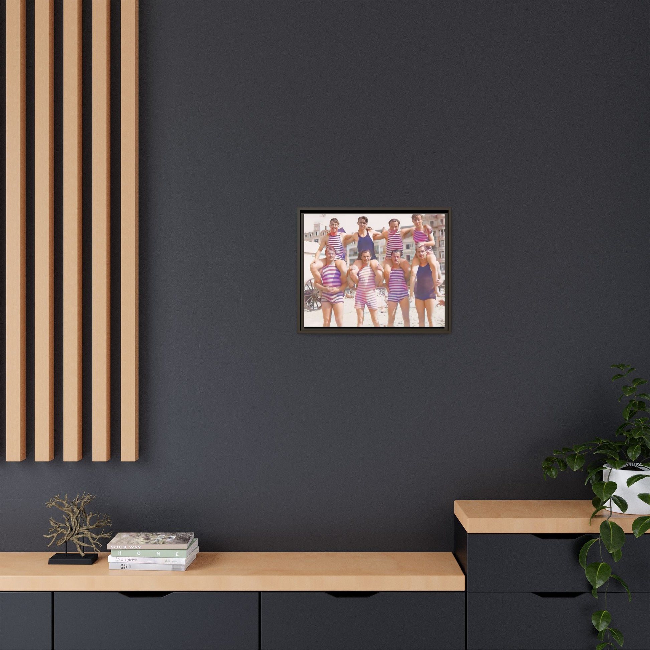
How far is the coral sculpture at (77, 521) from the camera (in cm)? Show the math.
Edges: (43, 535), (111, 535)
Physical span ≈ 25.4 cm
Span in the image = 111 - 43 = 68 px
Focal length ≈ 530 px
Distance from the camera = focal length * physical span / span in the image = 530 * 25.4 / 68 = 198.0 cm
